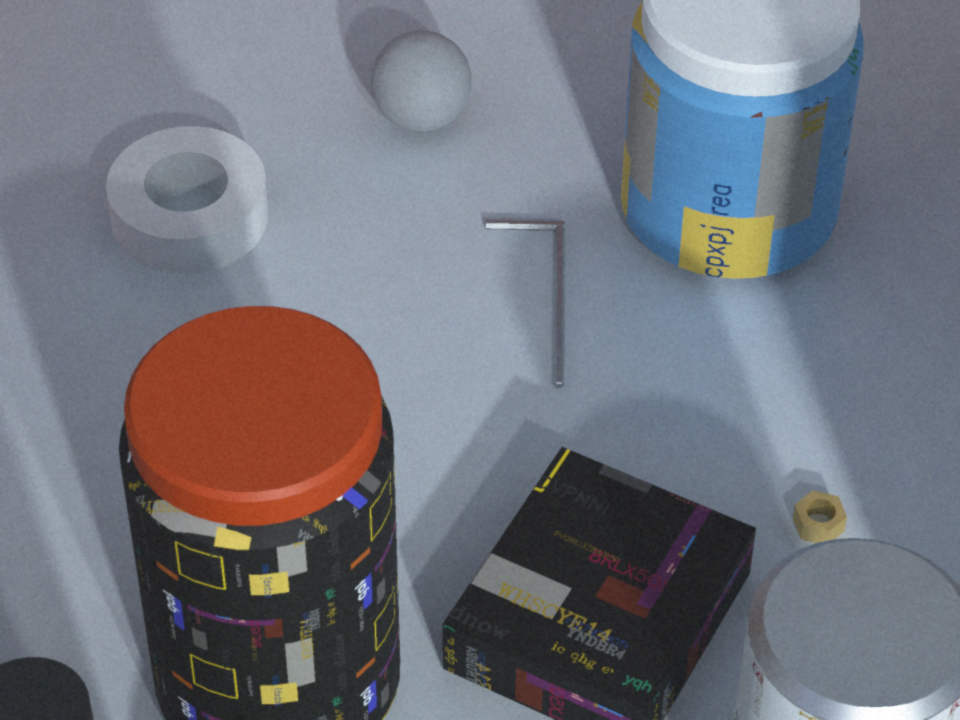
From where this photo was taken, how far away is the point at [625, 715]?
(A) 150.8cm
(B) 48.3cm
(C) 27.3cm
(D) 85.3cm
-> D
In terms of distance from the camera, does the ball at pixel [421, 81] exceed the jar at pixel [263, 519]?
(A) Yes
(B) No
-> A
I need to know if the nut at pixel [822, 507] is closer than 200cm to the camera.
(A) No
(B) Yes
-> B
how far away is the point at [465, 494] from the camera in this shot
(A) 204.1cm
(B) 93.9cm
-> B
I'd like the distance from the camera to the point at [754, 207].
(A) 97.1cm
(B) 37.3cm
(C) 60.2cm
(D) 156.8cm
-> A
Any idea how far the nut at pixel [822, 507] is from the jar at pixel [263, 519]?
(A) 12.3cm
(B) 50.3cm
(C) 6.1cm
(D) 24.9cm
-> D
The point at [451, 649] vs the point at [442, 38]: is the first one nearer the camera?
(A) Yes
(B) No
-> A
Need depth of the point at [744, 577] from the camera.
(A) 91.0cm
(B) 40.0cm
(C) 26.5cm
(D) 60.3cm
-> A
